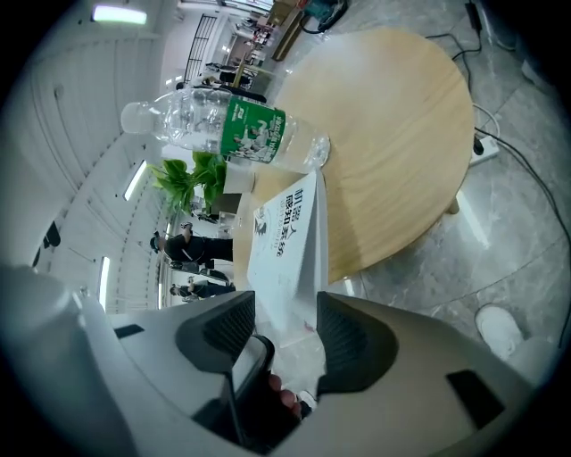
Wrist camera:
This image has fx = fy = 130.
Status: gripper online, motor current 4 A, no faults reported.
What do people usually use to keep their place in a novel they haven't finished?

A bookmark

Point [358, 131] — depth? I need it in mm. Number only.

110

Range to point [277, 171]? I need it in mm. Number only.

279

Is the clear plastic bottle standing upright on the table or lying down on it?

It is standing upright on the table, though the camera view is turned sideways.

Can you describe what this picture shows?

A fisheye view, turned on its side, shows a gripper by a round wooden table with a plastic bottle, a white book and a green plant, in a large bright room with people in the background.

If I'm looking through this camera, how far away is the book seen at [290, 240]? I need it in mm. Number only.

184

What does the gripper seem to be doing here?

It seems to be picking up or placing a white book at the round table.

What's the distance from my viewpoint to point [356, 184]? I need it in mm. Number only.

116

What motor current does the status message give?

The motor current is 4 A.

